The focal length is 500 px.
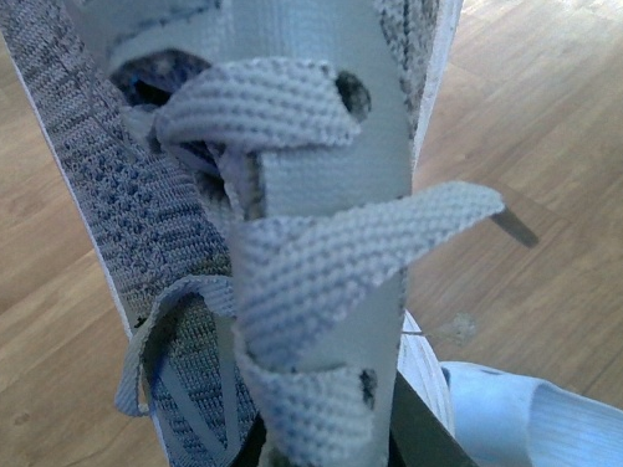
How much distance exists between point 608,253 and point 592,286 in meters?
0.06

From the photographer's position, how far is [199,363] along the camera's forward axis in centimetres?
10.1

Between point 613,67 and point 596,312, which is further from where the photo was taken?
point 613,67

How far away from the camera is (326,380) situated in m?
0.06

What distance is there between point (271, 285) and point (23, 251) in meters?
0.81

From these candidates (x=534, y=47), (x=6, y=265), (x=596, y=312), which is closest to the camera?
(x=596, y=312)

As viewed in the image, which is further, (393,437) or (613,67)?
(613,67)

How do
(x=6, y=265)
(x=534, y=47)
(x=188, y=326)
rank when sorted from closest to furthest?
(x=188, y=326), (x=6, y=265), (x=534, y=47)

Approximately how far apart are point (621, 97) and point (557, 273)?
366 millimetres

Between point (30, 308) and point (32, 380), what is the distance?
0.11 metres

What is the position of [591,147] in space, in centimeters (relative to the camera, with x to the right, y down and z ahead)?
(40.7, -12.6, 74.4)

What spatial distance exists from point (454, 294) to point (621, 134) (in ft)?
1.23

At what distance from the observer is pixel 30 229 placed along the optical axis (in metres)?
0.76

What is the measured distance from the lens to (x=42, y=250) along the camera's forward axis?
733 mm

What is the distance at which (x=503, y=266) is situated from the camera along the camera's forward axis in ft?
2.08

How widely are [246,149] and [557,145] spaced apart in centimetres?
79.0

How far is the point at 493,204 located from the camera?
0.07 m

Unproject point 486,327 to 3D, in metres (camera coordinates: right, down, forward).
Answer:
(0.203, 0.109, 0.585)

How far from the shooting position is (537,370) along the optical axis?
0.55 meters

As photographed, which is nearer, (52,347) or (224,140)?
(224,140)

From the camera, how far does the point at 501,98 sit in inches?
32.32

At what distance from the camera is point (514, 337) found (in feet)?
1.88

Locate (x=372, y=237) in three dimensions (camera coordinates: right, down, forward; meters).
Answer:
(0.007, 0.001, 0.061)
